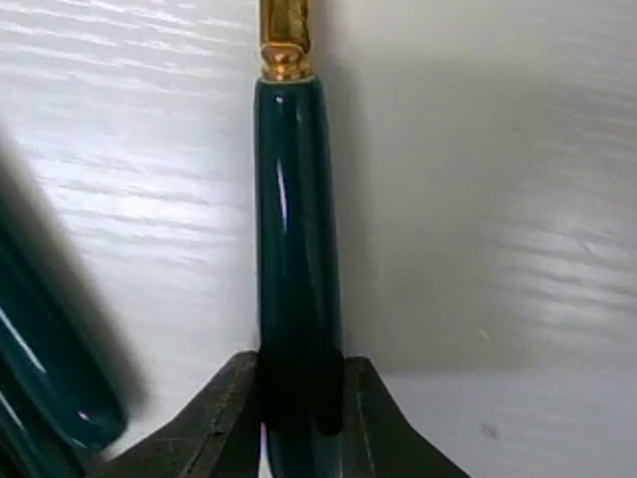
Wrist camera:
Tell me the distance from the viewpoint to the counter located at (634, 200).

Depth: 5.2 inches.

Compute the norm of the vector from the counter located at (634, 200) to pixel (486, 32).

Estimated: 1.5 inches.

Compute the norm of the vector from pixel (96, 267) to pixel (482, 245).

About 2.8 inches, straight-line.

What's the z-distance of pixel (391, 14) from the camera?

It's roughly 4.8 inches from the lens.

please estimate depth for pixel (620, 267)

Approximately 5.4 inches.

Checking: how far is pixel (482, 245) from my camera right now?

The camera is 5.4 inches from pixel (482, 245).

